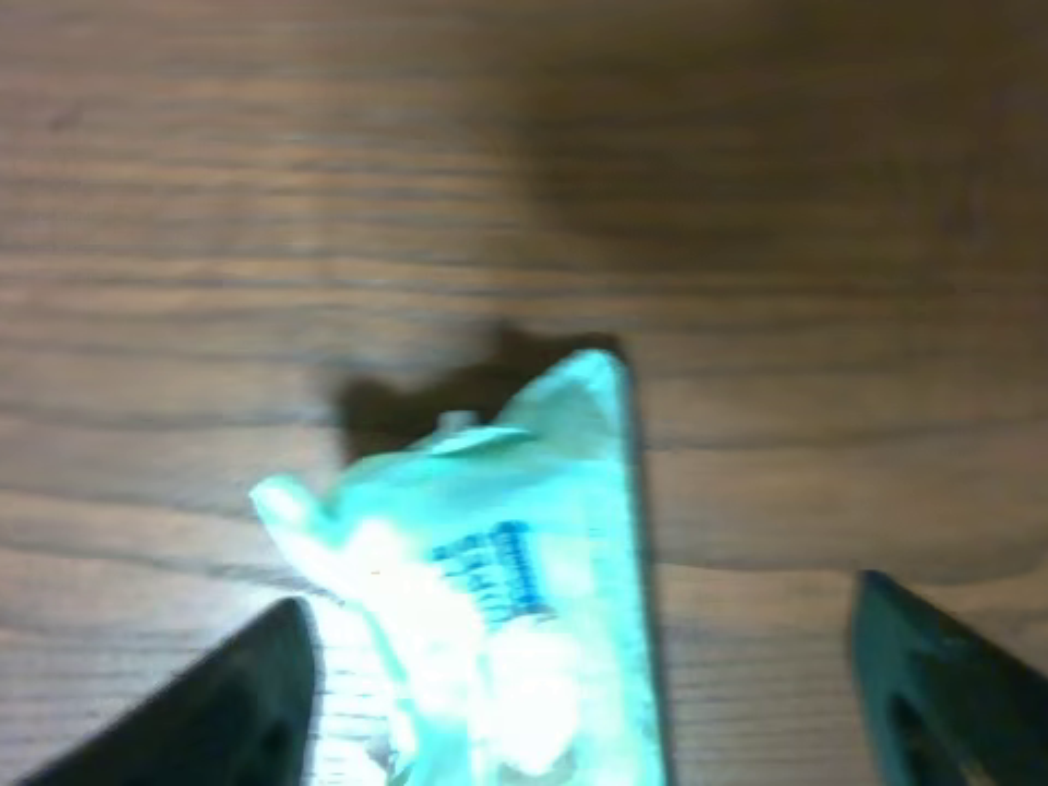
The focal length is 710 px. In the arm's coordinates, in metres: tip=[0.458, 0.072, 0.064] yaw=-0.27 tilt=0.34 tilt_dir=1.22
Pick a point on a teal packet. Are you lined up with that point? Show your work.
Teal packet: pixel (468, 538)
Going straight down, the gripper lands at: (559, 551)
Offset right in the image ≈ -0.017 m
Offset up in the image ≈ 0.004 m
Image right, in the arm's axes = (cos(yaw), sin(yaw)) = (cos(-0.27), sin(-0.27)) = (0.964, -0.267)
Image up, in the arm's axes = (-sin(yaw), cos(yaw)) = (0.267, 0.964)
Move = offset right × image right + offset up × image up = -0.017 × (0.964, -0.267) + 0.004 × (0.267, 0.964) = (-0.015, 0.008) m
New position = tip + move = (0.458, 0.072) + (-0.015, 0.008) = (0.443, 0.080) m
Length of the move = √((-0.015)² + 0.008²) = 0.017 m
Lined up (within 0.02 m)? 0.017 < 0.02, so yes
